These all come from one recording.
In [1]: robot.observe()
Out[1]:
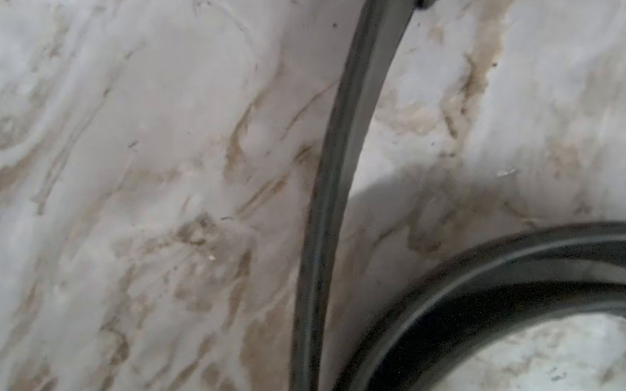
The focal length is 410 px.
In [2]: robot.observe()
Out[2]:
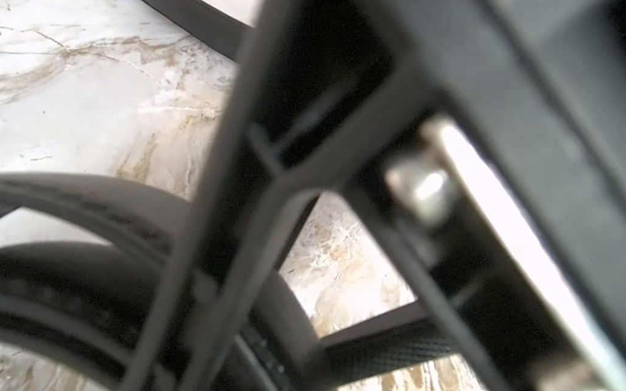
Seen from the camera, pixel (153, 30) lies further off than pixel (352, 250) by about 0.081m.
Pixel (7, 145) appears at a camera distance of 0.252m.
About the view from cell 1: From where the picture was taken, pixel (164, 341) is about 0.104m away.
